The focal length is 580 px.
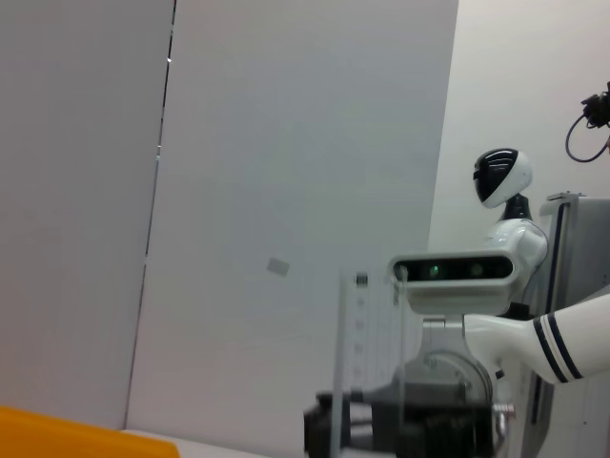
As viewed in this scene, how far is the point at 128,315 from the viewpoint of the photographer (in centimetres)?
83.2

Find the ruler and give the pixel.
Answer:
(348,363)

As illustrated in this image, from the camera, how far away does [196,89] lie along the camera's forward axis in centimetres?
84.1

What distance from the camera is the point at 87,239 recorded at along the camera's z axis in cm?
70.0

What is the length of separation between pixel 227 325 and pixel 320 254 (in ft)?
0.559

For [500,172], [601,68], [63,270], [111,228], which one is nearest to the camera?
[63,270]

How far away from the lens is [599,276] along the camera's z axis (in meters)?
1.887

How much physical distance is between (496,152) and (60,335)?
1.712 metres

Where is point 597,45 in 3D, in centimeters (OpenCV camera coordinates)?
(132.9, -83.0, 261.0)

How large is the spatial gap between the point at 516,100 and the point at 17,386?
99.25 inches

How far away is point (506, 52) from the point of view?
2.658 m

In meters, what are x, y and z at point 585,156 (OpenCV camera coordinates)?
(1.275, -0.331, 2.608)

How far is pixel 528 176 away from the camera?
1987mm

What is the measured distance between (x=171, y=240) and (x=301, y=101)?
10.85 inches

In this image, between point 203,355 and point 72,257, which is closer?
point 72,257

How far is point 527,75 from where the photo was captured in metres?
2.645

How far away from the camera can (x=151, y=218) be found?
85.5 centimetres
